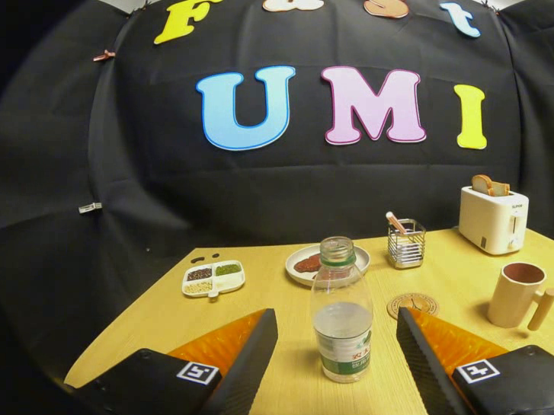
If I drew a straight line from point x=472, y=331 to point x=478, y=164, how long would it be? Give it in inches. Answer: approx 32.5in
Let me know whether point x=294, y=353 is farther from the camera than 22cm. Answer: yes
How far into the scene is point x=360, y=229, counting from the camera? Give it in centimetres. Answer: It's 80.6cm away.
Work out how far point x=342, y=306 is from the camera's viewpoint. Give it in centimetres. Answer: About 18.9cm.
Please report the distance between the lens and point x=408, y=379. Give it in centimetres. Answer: Roughly 20.6cm.
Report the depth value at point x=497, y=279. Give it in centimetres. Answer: Close to 35.6cm.
